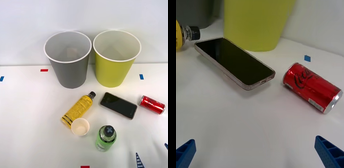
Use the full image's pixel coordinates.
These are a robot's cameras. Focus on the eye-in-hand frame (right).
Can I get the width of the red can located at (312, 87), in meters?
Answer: around 0.052 meters
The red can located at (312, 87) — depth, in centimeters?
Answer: around 29.4 centimeters
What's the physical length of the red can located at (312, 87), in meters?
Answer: around 0.106 meters
